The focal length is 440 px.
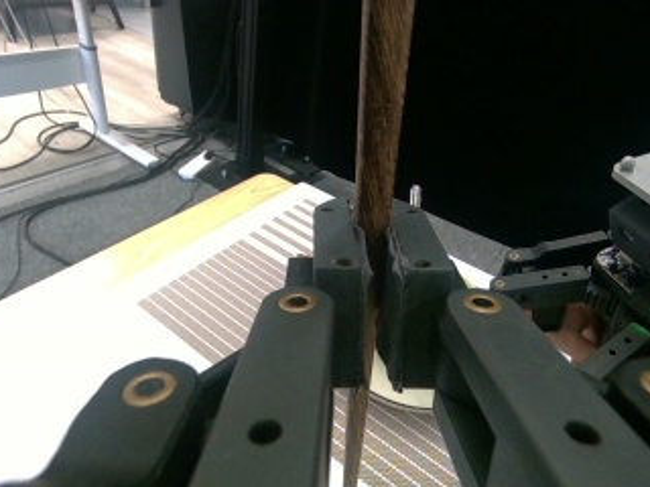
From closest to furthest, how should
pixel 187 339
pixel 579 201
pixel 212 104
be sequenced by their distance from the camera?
pixel 187 339 < pixel 579 201 < pixel 212 104

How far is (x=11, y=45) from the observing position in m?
2.73

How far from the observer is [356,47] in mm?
1400

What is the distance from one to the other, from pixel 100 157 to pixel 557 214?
5.754 feet

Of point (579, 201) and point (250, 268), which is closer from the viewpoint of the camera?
point (250, 268)

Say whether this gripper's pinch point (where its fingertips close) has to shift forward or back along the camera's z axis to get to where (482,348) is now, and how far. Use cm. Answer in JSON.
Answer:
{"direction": "back", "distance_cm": 4.9}

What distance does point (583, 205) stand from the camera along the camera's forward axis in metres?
1.16

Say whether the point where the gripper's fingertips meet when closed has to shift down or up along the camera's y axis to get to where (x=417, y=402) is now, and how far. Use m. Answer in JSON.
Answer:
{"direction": "down", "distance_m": 0.127}

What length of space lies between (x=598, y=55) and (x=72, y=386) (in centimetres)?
117.3

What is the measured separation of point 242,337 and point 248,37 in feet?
4.35

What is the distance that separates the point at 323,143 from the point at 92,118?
117.0 cm

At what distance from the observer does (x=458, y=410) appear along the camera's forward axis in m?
0.08

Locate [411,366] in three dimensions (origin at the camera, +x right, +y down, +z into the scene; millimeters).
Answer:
(17, 25, 88)

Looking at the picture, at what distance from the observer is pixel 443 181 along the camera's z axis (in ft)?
4.61

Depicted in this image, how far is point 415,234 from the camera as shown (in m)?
0.10

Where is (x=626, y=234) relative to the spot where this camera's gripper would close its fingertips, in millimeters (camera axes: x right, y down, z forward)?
(126, -12, 84)

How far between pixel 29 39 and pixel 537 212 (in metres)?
3.13

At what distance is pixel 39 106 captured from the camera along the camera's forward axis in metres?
2.15

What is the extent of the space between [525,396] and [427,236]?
45 mm

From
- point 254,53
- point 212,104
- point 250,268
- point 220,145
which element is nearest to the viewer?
point 250,268

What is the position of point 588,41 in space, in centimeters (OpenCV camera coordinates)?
(60.1, -46.2, 98.2)

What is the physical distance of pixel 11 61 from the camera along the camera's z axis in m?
1.59

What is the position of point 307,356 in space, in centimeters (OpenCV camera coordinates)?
(-0.2, 1.6, 6.3)

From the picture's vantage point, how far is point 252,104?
1.63 m

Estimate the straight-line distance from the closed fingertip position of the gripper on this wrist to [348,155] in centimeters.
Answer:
159.3

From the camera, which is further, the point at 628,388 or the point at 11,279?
the point at 11,279

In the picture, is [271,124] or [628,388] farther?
[271,124]
